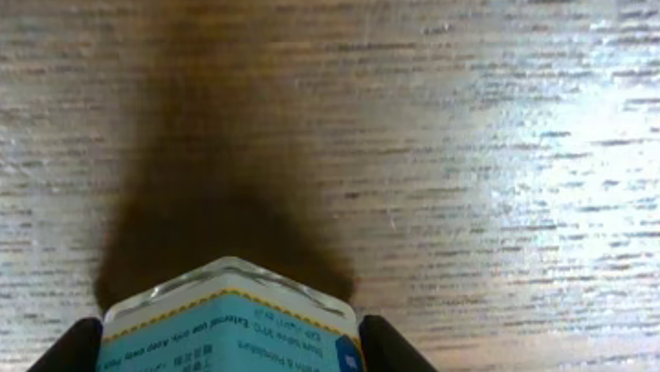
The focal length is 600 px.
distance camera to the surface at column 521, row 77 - 3.1 inches.
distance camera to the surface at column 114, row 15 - 2.6 inches.
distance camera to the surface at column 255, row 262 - 3.7 inches.
